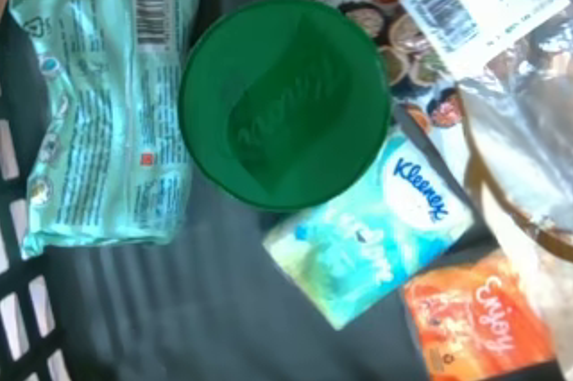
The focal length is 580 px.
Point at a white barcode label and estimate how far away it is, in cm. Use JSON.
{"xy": [477, 6], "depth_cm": 22.0}
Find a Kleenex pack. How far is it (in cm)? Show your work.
Location: (353, 245)
Edges: (301, 288), (437, 175)
Span in the image = sqrt((437 - 301)^2 + (288 - 175)^2) = 177 px
Real span: about 7.2 cm
Distance = focal length * real span / span in the image = 580 * 7.2 / 177 = 23.6 cm
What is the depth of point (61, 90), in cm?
24.0
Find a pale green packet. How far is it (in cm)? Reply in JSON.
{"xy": [106, 24], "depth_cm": 23.5}
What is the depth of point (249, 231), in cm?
27.1
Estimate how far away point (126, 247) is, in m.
0.28
